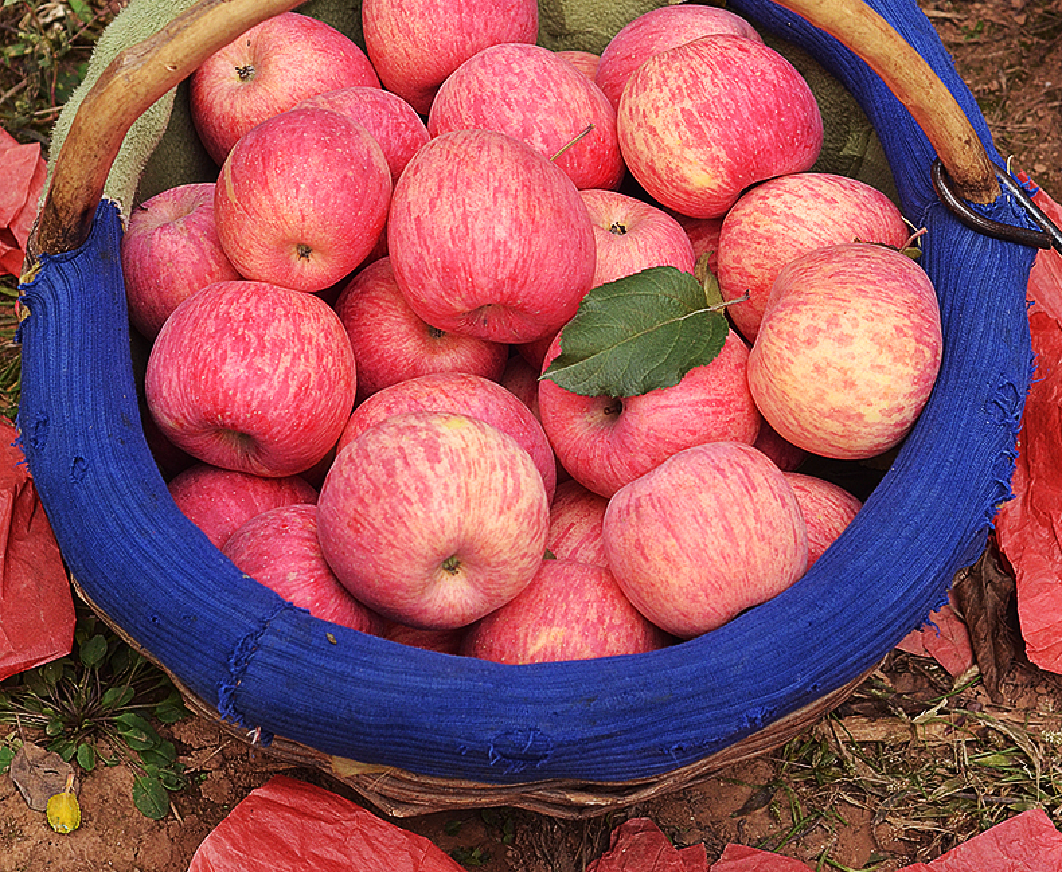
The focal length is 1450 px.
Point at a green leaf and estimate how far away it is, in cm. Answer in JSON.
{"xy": [639, 335], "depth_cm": 55.5}
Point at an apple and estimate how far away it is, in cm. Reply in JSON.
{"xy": [433, 517], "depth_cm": 49.2}
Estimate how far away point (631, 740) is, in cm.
48.2
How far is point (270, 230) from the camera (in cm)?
55.1
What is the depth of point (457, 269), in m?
0.535
